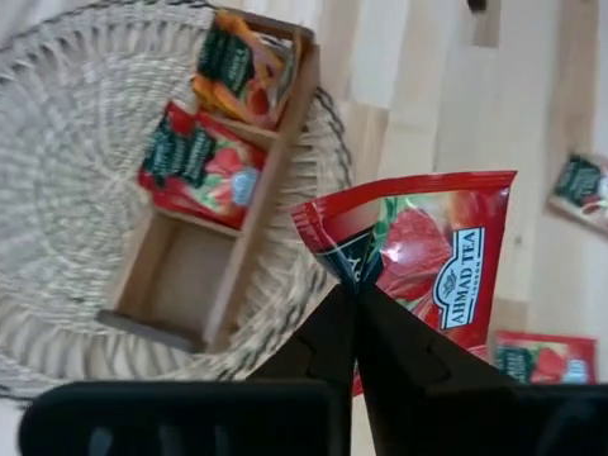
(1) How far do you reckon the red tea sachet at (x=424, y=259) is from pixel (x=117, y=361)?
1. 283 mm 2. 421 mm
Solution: 1
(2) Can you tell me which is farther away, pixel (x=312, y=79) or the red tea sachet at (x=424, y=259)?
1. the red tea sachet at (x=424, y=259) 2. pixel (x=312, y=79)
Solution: 2
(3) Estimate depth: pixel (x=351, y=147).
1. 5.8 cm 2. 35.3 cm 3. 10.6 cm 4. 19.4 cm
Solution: 2
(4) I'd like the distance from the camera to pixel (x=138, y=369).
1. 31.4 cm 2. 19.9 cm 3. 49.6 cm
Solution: 1
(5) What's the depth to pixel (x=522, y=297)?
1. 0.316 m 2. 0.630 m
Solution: 1
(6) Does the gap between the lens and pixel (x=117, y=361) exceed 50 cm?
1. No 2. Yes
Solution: 1
